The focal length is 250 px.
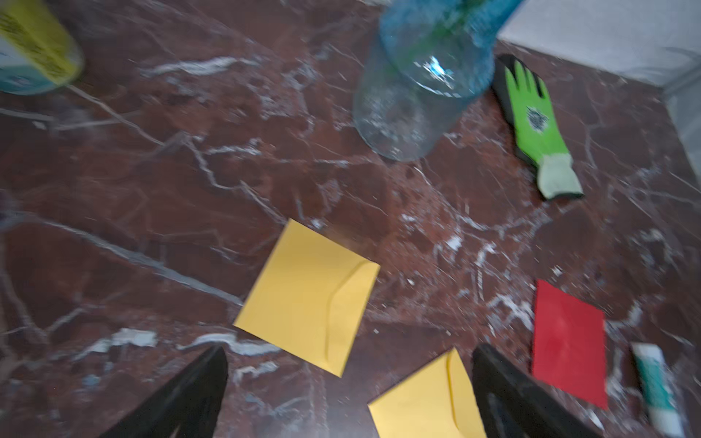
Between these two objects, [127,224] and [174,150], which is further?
[174,150]

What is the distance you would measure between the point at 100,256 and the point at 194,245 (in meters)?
0.07

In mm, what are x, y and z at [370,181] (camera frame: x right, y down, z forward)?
(27, -42, 305)

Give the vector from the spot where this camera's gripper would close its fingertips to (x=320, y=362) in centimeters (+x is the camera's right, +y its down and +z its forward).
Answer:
(-2.7, 7.9, 14.0)

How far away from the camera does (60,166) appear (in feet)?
0.76

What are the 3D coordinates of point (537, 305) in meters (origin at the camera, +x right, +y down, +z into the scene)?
(0.237, 0.103, 0.308)

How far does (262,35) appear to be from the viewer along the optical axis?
0.33 m

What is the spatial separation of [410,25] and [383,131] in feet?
0.31

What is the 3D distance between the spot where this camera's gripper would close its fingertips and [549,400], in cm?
6.2

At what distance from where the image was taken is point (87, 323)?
204mm

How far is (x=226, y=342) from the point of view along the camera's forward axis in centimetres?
22.3

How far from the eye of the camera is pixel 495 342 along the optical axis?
285mm

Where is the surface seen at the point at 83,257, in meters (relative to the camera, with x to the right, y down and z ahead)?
(-0.234, 0.033, 0.216)

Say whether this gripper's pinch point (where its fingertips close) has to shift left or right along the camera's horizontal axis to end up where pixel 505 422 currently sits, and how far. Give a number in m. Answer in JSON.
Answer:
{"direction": "right", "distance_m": 0.051}

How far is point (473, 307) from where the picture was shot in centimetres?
29.0

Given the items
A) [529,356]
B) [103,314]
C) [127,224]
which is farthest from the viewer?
[529,356]

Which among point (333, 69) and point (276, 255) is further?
point (333, 69)

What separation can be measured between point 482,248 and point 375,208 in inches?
5.89

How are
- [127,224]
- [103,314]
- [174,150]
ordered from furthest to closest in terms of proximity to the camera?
[174,150]
[127,224]
[103,314]

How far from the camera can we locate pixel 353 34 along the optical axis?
368mm

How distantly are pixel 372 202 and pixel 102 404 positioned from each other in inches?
11.45

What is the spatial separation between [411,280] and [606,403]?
0.916 ft

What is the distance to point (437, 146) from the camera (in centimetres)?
34.7

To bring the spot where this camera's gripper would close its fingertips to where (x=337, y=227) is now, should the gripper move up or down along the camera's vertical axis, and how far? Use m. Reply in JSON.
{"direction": "up", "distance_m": 0.040}

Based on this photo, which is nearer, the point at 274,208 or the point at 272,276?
the point at 272,276

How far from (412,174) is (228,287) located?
0.808ft

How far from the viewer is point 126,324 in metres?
0.21
